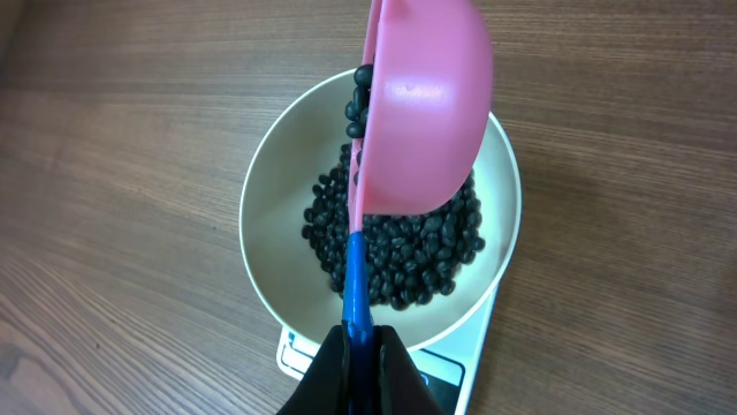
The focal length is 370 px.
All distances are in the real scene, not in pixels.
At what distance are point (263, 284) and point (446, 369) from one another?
5.33 inches

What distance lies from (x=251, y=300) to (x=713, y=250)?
1.139 feet

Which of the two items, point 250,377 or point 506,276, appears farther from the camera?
point 250,377

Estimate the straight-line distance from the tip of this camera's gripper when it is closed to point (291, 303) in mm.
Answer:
148

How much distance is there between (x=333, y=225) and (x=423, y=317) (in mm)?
89

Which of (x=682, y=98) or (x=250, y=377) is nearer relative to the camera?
(x=682, y=98)

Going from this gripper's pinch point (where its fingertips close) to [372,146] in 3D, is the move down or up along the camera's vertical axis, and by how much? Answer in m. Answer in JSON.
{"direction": "up", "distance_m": 0.050}

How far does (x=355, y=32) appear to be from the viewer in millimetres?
363

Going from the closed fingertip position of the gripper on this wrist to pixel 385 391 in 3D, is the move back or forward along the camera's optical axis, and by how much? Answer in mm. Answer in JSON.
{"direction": "back", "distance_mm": 31}

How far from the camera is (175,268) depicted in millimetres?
392

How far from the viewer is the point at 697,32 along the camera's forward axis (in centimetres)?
25.3

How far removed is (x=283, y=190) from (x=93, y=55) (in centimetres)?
47.0

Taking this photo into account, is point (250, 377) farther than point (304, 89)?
No

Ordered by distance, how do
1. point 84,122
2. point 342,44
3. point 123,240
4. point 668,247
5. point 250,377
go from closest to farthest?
1. point 668,247
2. point 250,377
3. point 342,44
4. point 123,240
5. point 84,122

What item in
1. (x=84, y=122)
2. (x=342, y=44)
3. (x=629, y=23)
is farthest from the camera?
(x=84, y=122)

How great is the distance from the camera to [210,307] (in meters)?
0.365

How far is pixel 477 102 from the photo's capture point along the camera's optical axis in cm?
9.5

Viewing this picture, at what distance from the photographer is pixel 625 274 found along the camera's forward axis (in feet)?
0.795

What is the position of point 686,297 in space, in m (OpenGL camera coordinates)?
(0.199, -0.056, -0.228)

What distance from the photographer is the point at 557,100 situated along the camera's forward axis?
279mm

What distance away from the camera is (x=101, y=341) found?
0.413 metres

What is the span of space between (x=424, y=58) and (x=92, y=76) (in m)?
0.606

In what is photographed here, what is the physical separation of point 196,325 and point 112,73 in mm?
375

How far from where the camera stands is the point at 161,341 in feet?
1.248

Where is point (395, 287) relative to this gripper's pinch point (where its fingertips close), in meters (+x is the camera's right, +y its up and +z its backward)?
(0.021, -0.019, -0.156)

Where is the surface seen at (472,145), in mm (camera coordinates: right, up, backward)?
(29, 16, -100)

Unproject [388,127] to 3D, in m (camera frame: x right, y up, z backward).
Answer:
(0.006, 0.020, -0.092)
